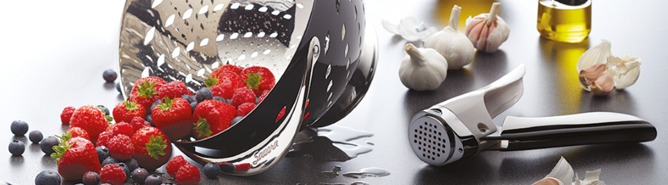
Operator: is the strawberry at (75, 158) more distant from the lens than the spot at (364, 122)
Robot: no
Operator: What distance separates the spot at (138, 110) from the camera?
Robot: about 670 mm
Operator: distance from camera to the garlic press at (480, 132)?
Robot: about 633 mm
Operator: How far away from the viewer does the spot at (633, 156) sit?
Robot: about 660 mm
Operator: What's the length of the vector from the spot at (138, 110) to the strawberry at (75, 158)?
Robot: about 63 mm
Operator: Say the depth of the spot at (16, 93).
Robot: about 800 mm
